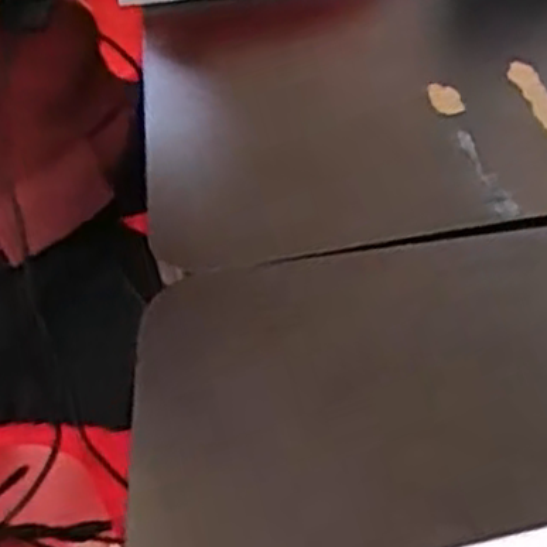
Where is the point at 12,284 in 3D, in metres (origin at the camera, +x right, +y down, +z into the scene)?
(-0.179, 0.006, 0.701)

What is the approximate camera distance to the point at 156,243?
1.563ft

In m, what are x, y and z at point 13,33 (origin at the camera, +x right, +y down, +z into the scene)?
(-0.172, -0.160, 0.654)

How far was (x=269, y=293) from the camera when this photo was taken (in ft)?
1.453

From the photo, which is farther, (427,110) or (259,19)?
(259,19)

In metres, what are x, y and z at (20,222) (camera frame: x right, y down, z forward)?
(-0.180, -0.037, 0.719)

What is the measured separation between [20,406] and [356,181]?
0.372 m

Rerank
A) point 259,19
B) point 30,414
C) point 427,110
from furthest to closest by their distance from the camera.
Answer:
1. point 30,414
2. point 259,19
3. point 427,110

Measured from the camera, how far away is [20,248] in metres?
0.728

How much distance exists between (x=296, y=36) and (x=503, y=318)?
31.2cm

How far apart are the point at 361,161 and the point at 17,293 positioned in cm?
30.6

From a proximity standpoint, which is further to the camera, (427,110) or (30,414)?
(30,414)

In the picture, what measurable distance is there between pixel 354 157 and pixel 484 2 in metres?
0.224

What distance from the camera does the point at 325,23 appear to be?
25.48 inches

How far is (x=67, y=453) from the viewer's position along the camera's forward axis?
0.836 meters

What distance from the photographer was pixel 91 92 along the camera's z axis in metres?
0.743

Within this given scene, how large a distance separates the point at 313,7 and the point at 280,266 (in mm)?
269

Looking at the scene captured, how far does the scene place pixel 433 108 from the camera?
53.7cm

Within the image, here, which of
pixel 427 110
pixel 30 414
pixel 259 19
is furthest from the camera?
pixel 30 414

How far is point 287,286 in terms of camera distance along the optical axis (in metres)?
0.446

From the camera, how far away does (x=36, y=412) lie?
74.8 centimetres
